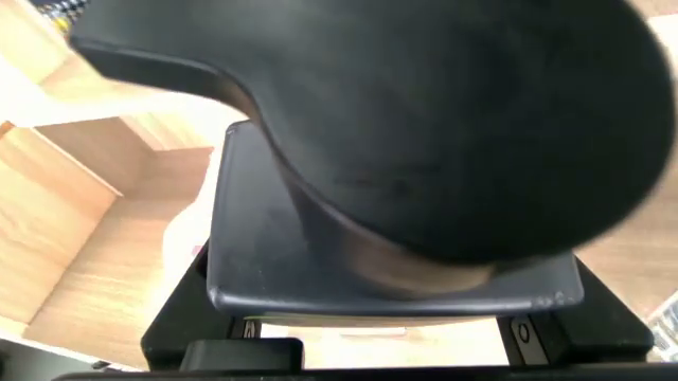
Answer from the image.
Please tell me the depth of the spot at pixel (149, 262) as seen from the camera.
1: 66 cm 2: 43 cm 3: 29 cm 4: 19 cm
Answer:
1
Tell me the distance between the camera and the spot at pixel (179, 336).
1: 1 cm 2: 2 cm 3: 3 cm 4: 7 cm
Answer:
4
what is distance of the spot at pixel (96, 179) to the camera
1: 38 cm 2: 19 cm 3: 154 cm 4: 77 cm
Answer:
4
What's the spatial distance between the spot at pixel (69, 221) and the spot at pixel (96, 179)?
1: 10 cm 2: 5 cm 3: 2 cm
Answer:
1
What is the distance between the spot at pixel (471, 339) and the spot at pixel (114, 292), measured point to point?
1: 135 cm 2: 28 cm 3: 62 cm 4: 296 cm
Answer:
3
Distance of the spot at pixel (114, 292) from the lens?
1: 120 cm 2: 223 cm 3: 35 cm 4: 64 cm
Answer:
4
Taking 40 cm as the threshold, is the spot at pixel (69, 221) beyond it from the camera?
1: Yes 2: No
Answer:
1
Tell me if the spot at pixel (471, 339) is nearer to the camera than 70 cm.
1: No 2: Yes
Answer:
2
